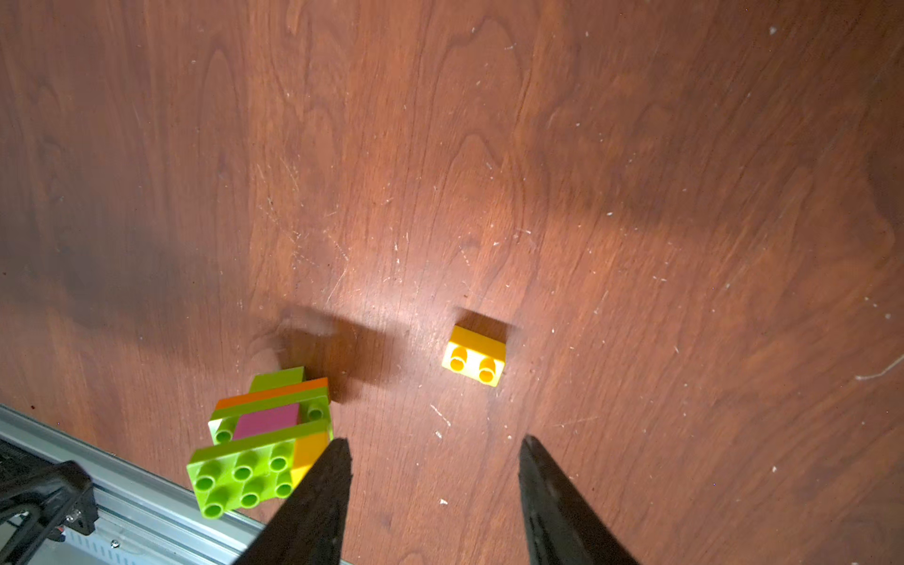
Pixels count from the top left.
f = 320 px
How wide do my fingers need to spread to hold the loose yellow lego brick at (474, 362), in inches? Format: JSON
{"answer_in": 1.3}
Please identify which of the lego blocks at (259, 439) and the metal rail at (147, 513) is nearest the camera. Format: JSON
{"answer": "lego blocks"}
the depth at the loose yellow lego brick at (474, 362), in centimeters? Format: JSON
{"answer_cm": 17.0}
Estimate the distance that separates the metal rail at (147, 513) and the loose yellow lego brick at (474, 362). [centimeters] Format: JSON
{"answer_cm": 40.9}
